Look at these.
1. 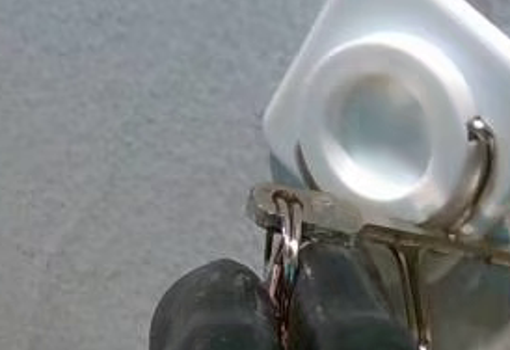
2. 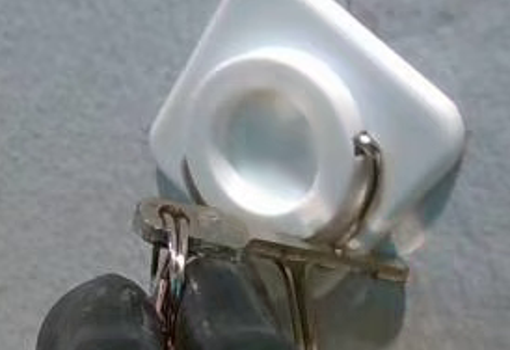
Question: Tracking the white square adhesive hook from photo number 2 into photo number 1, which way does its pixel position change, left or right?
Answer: Right

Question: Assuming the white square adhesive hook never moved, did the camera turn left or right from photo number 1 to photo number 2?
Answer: Right

